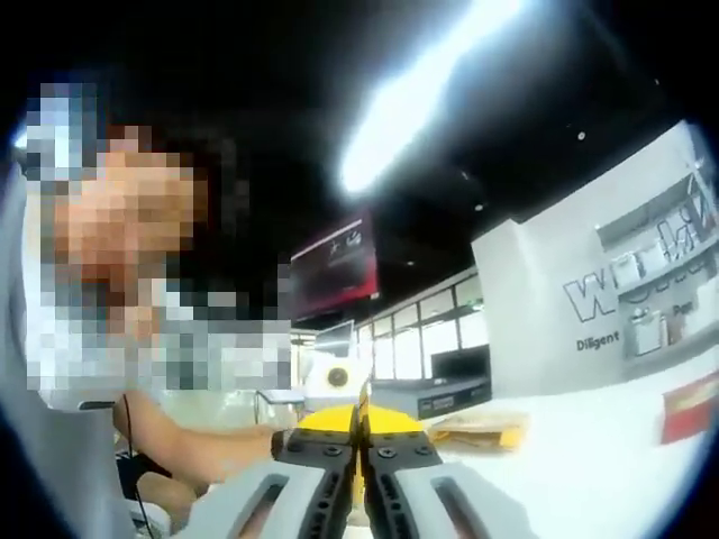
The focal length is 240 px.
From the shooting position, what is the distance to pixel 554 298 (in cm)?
195.2

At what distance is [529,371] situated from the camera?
6.737 feet

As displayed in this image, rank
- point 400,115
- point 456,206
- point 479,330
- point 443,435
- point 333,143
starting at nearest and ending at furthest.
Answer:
point 443,435 < point 400,115 < point 333,143 < point 456,206 < point 479,330

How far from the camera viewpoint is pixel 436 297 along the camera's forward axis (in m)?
4.326

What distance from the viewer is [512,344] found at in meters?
2.313

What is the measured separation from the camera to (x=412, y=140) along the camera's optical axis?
1.803 metres

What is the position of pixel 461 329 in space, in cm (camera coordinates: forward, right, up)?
(374.7, 170.3, -64.1)

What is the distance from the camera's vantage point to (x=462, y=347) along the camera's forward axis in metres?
3.653

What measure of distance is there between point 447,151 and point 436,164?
19.5 cm

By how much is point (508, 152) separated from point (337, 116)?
174.8 cm

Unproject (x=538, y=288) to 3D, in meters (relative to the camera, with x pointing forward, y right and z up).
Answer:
(2.137, 2.021, 0.047)

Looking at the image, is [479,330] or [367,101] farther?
[479,330]

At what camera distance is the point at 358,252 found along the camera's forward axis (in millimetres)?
789

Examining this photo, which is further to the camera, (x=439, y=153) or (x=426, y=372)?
(x=426, y=372)

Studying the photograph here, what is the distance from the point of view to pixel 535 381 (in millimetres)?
1961

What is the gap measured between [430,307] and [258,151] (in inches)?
151.71

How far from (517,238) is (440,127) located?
1669mm

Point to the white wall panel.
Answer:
(584,302)
